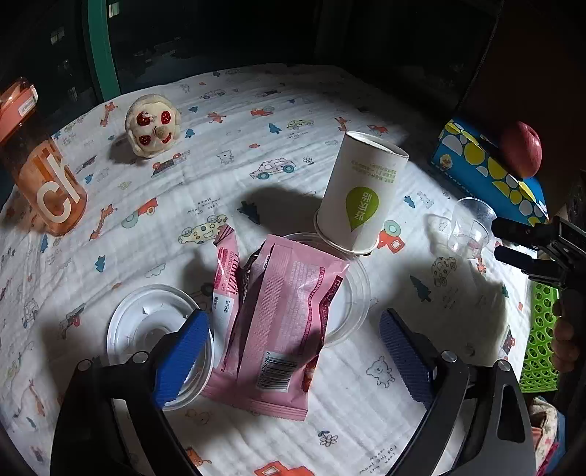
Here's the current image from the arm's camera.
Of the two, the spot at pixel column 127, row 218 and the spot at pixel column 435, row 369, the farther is the spot at pixel column 127, row 218.
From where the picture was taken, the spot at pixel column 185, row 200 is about 21.5 cm away.
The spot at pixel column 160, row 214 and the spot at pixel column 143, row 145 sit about 11.4 cm from each other.
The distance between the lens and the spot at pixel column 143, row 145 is 22.2 cm.
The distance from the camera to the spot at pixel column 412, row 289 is 19.2 cm.
